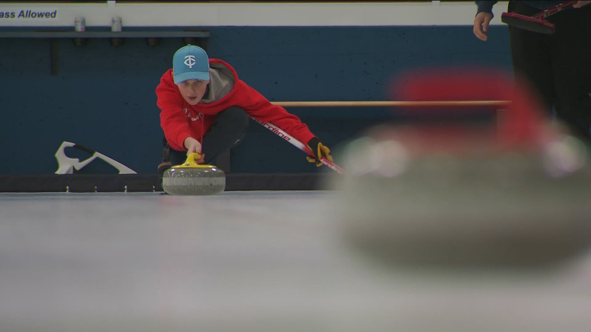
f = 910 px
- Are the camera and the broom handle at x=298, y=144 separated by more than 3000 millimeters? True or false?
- True.
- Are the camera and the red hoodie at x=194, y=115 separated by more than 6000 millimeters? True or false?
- False.
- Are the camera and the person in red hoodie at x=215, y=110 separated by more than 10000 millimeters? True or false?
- False.
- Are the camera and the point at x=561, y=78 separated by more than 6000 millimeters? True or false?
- False.
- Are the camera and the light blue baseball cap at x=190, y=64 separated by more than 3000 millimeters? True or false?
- True.
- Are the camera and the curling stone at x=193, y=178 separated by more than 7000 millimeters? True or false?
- False.
